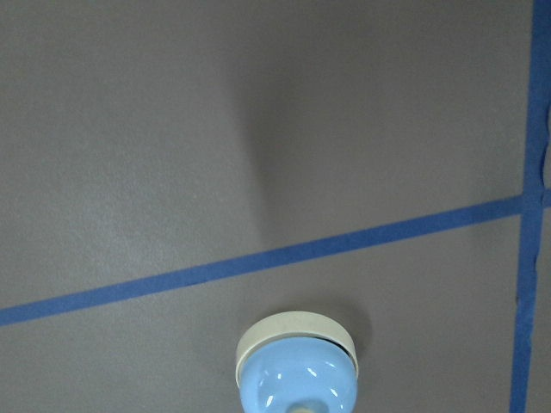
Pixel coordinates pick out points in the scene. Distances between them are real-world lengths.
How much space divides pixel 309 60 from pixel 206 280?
0.357 feet

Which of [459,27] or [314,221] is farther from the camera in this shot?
[314,221]

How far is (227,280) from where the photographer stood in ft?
0.639

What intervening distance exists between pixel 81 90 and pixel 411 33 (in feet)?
0.392

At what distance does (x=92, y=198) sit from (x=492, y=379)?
220mm

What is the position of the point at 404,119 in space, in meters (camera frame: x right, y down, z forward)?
(0.035, -0.033, 0.160)

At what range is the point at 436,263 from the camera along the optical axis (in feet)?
0.633

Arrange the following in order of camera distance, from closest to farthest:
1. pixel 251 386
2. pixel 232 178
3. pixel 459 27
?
1. pixel 459 27
2. pixel 232 178
3. pixel 251 386

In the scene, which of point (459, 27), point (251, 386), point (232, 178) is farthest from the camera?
point (251, 386)

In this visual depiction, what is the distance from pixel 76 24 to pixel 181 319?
13.4 centimetres

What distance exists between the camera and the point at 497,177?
0.568 ft

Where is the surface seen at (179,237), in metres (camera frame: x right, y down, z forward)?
(-0.058, 0.013, 0.183)

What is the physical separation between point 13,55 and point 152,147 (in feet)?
0.179

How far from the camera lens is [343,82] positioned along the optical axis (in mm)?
153

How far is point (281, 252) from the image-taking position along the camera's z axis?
188mm

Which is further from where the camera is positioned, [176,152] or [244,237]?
[244,237]

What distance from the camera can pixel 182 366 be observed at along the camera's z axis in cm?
22.0

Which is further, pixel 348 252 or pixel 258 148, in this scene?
pixel 348 252

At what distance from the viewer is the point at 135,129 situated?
0.521 feet

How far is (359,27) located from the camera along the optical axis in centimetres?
14.4

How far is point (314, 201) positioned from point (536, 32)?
102 mm

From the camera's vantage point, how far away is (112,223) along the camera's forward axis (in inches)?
7.02

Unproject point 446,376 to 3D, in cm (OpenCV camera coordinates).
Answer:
(7.3, 9.2, 22.7)
